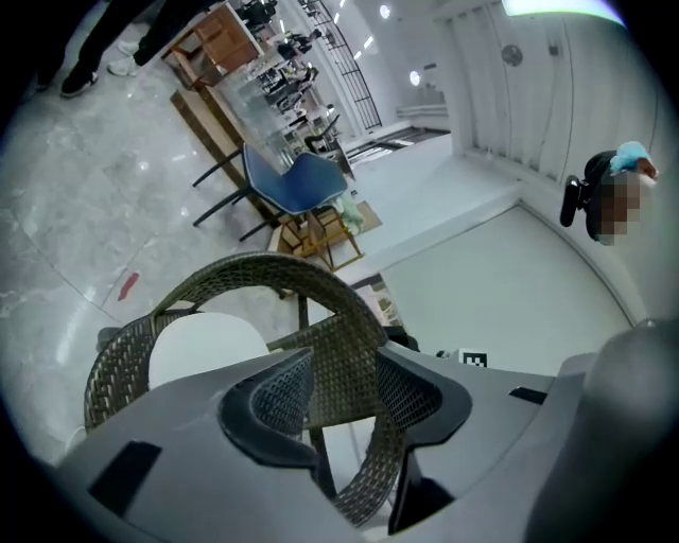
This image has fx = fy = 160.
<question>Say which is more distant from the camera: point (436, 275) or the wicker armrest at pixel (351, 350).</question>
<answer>point (436, 275)</answer>
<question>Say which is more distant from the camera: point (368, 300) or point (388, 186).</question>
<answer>point (388, 186)</answer>
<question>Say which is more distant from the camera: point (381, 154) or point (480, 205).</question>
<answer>point (381, 154)</answer>
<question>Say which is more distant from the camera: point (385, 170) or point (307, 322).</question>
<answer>point (385, 170)</answer>
